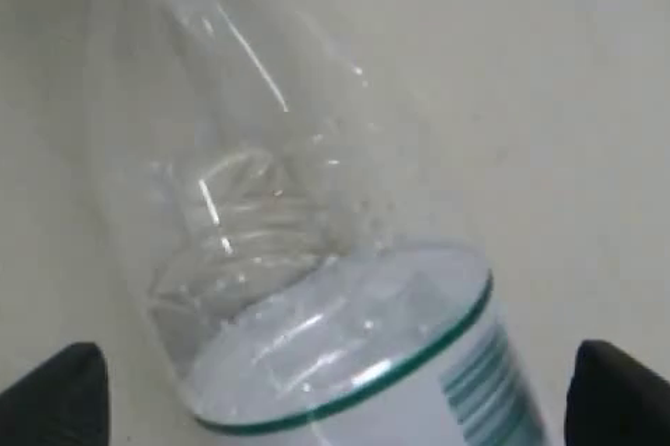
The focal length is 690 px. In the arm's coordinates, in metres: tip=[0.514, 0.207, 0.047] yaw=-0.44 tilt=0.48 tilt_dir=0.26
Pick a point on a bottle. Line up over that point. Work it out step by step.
Bottle: pixel (323, 318)
Spot straight below the gripper: (345, 390)
Offset right in the image ≈ -0.005 m
Offset up in the image ≈ 0.014 m
Image right, in the arm's axes = (cos(yaw), sin(yaw)) = (cos(-0.44), sin(-0.44)) = (0.905, -0.426)
Image up, in the arm's axes = (-sin(yaw), cos(yaw)) = (0.426, 0.905)
Move = offset right · image right + offset up · image up = -0.005 · (0.905, -0.426) + 0.014 · (0.426, 0.905) = (0.001, 0.015) m
Goal = tip + move = (0.514, 0.207) + (0.001, 0.015) = (0.515, 0.222) m
Distance to move = √(0.001² + 0.015²) = 0.015 m
Lined up to begin with (within 0.02 m)? 0.015 < 0.02, so yes
